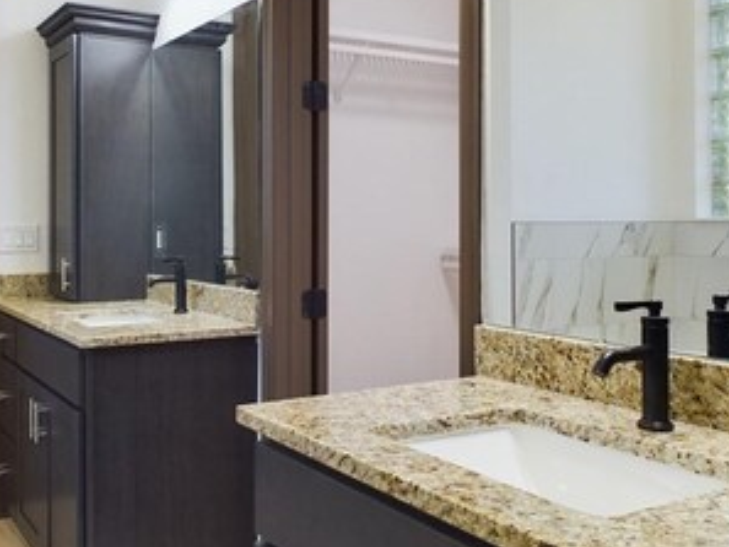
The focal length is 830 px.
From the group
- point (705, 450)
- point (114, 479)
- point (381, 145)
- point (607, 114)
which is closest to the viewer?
point (705, 450)

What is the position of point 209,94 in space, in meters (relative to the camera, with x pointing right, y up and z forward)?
(-0.52, 0.61, 2.71)

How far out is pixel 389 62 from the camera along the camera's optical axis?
9.49 feet

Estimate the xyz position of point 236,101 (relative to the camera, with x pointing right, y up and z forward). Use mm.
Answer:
(-409, 549, 2575)

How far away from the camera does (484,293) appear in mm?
1695

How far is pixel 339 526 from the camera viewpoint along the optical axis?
1.17 meters

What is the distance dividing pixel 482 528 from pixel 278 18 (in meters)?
1.77

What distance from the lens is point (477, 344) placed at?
5.54ft

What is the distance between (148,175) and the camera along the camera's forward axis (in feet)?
9.79

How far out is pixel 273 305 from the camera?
2379 millimetres

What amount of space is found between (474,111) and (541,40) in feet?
0.64

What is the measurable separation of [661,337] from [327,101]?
1427mm

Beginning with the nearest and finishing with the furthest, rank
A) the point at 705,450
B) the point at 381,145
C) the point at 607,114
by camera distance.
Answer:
the point at 705,450, the point at 607,114, the point at 381,145

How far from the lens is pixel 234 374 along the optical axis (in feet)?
8.04

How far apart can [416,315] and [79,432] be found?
50.2 inches

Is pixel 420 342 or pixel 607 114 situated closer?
pixel 607 114

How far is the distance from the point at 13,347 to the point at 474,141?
2.00 meters

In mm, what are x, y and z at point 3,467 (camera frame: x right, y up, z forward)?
(-1350, -718, 3059)

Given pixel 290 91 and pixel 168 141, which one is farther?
pixel 168 141

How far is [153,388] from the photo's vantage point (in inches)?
90.9

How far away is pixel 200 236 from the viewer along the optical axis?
2.81 m

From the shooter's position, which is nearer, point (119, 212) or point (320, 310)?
point (320, 310)

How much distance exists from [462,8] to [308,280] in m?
0.99
